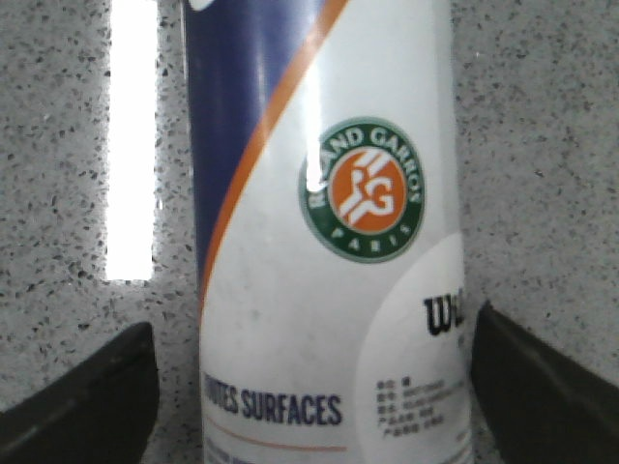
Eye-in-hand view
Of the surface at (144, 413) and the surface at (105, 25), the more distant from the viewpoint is the surface at (105, 25).
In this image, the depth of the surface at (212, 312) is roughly 0.099 meters.
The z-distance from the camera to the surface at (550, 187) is 0.185 meters.
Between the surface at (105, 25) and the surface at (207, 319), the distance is 0.111 meters.
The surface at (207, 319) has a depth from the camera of 0.101 meters.
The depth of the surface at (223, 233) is 0.095 meters.
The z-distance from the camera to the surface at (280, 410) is 0.091 meters.
